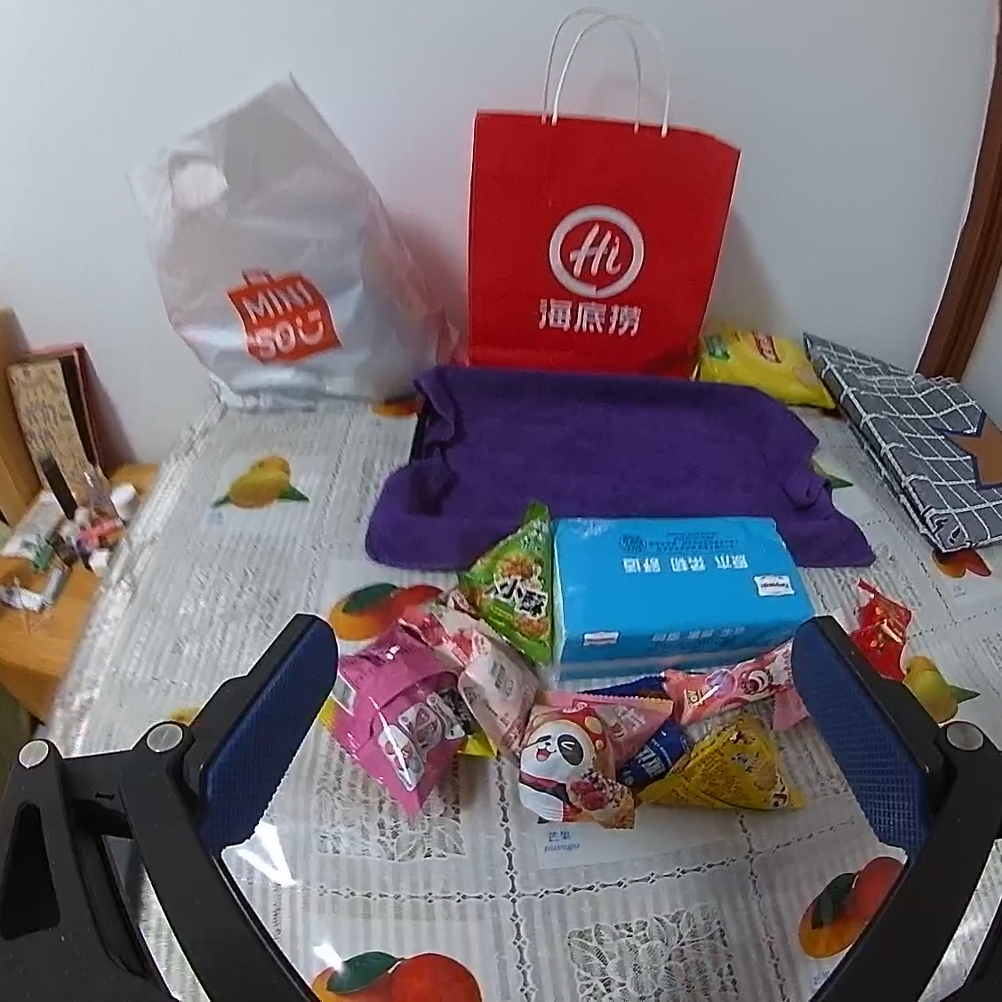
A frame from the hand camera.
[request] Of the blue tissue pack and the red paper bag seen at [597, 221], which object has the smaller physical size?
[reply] the blue tissue pack
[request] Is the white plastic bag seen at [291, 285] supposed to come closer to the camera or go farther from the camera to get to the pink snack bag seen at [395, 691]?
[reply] closer
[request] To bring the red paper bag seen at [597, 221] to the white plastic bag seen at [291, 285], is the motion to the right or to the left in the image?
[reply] left
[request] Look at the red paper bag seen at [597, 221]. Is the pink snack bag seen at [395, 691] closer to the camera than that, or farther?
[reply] closer
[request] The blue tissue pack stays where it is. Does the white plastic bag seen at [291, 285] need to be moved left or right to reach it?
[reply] right
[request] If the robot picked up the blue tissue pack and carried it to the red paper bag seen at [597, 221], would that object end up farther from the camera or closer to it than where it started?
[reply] farther
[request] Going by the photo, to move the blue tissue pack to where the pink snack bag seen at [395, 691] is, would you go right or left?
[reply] left
